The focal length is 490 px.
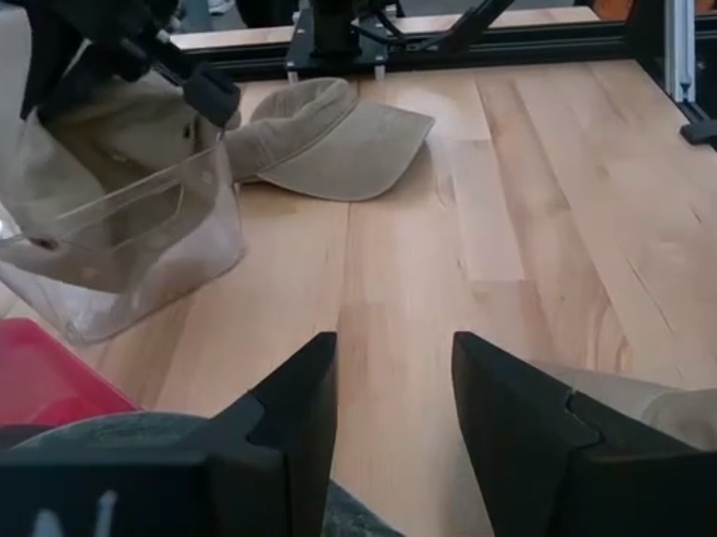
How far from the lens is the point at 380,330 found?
337 millimetres

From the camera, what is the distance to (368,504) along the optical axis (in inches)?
10.08

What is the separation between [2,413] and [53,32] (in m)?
0.219

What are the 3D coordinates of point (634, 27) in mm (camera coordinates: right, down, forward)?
(338, -296, 593)

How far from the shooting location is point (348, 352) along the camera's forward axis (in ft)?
1.066

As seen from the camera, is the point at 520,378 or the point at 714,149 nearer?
the point at 520,378

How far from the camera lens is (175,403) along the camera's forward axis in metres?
0.305

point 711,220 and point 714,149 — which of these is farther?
point 714,149

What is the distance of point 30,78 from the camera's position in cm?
27.2

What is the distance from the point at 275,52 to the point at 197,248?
0.415 m

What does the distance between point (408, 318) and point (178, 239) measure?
0.172m

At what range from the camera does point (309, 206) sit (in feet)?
1.445

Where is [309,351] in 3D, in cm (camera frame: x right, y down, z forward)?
(-1.0, 1.6, 9.5)

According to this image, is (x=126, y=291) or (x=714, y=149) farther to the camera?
(x=714, y=149)

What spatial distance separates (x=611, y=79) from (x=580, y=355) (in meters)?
0.414

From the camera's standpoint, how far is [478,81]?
59.3 centimetres

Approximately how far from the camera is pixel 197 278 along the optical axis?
37.6 cm
